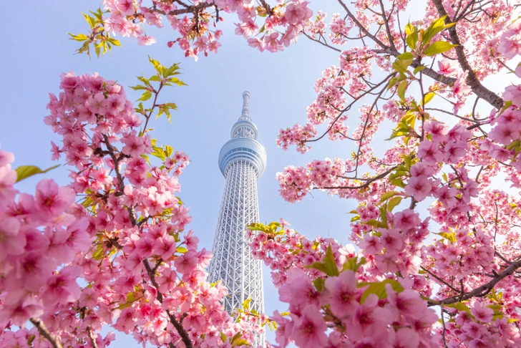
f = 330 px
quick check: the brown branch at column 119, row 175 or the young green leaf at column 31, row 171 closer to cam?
Comparing the brown branch at column 119, row 175 and the young green leaf at column 31, row 171, the smaller distance from the camera belongs to the young green leaf.
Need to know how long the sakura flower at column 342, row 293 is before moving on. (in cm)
Lengthwise, the sakura flower at column 342, row 293 comes in at around 3.7 cm.
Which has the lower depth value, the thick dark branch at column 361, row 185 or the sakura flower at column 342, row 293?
The nearer to the camera, of the thick dark branch at column 361, row 185 and the sakura flower at column 342, row 293, is the sakura flower.
